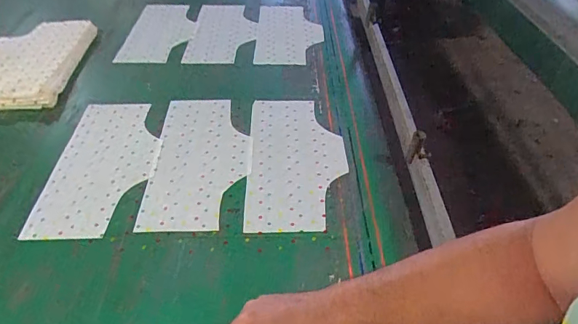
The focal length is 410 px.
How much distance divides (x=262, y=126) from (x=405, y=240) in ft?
1.093

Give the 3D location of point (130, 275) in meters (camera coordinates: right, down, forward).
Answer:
(-0.213, 0.153, 0.557)

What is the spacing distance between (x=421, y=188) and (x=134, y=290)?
0.438m

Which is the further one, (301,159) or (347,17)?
(347,17)

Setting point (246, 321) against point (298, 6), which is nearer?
point (246, 321)

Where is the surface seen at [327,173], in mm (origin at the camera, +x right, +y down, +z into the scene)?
(64, 19, 685)

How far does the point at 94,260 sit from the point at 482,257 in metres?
0.488

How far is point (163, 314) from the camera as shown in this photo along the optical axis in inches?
20.33

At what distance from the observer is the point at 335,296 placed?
0.419 metres

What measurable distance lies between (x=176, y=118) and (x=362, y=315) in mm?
541

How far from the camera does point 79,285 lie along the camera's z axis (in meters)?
0.547

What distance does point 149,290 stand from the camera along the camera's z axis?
54.1 centimetres

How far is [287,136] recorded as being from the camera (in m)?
0.759

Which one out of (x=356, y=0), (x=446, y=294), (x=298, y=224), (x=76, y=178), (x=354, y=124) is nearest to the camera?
(x=446, y=294)

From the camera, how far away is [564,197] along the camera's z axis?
228.6 centimetres

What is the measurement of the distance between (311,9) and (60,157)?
769 mm

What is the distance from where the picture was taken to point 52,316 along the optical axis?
0.514 meters

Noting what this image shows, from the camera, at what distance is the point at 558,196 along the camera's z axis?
2281 mm

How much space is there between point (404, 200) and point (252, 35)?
61.5 cm

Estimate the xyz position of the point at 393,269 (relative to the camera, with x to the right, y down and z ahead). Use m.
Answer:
(0.109, 0.112, 0.434)

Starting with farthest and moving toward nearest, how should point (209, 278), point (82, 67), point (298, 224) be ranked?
point (82, 67)
point (298, 224)
point (209, 278)

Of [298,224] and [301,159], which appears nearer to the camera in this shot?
[298,224]

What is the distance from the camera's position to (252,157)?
722mm
